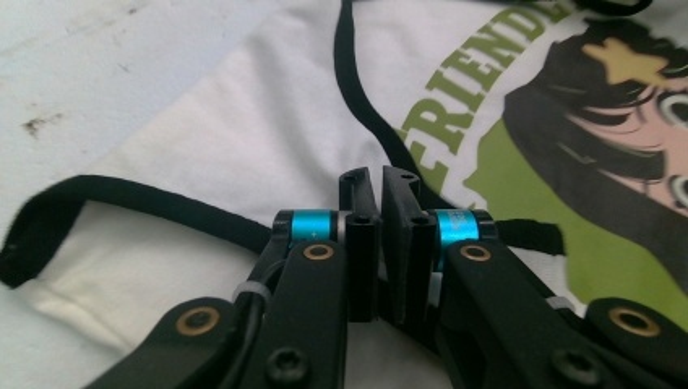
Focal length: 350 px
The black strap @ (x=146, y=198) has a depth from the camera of 11.9 cm.
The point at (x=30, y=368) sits 9.4 cm from the camera.
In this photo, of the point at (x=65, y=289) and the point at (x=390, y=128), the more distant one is the point at (x=390, y=128).
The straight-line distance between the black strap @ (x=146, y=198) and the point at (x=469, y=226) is 10.3 cm.
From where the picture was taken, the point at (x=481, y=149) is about 13.7 cm away.
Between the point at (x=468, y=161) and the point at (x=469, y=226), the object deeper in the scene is the point at (x=468, y=161).
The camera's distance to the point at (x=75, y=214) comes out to 11.7 cm.
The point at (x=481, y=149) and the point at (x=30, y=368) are 15.8 cm apart.
